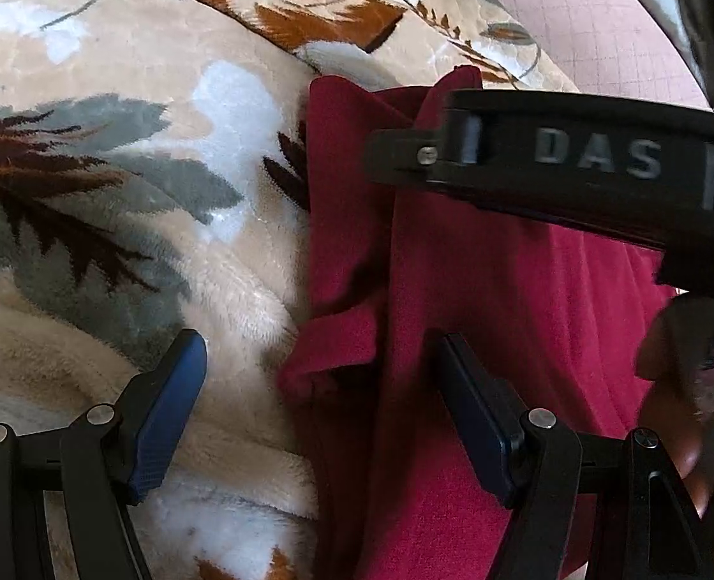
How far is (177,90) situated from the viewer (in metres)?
0.14

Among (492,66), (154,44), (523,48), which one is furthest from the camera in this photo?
(523,48)

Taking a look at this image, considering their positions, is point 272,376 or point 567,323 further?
point 567,323

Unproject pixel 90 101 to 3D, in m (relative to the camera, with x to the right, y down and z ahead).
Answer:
(-0.106, -0.074, 0.118)

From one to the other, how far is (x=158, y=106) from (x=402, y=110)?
0.11 m

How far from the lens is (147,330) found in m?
0.11

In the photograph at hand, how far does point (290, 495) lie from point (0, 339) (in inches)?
3.83

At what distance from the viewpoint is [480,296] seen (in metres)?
0.14

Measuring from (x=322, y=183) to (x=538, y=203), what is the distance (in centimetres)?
10.0

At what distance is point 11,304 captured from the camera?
3.31 inches

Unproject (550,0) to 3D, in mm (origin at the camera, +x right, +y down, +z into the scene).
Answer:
(233, -314, 317)

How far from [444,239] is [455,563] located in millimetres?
109

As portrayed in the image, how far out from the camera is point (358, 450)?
4.58 inches

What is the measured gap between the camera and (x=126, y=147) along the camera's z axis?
121 millimetres

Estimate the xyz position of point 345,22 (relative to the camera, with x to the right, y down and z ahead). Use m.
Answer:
(-0.004, -0.178, 0.220)

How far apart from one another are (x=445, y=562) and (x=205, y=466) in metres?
0.07

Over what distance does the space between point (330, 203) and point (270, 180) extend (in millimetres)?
26

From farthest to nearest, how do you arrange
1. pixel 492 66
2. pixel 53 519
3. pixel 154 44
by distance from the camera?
1. pixel 492 66
2. pixel 154 44
3. pixel 53 519

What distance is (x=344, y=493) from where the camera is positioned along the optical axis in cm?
11.0

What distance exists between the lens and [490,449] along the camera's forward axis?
0.263 ft

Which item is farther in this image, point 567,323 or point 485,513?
point 567,323

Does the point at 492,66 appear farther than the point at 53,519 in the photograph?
Yes

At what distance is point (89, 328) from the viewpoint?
97 mm
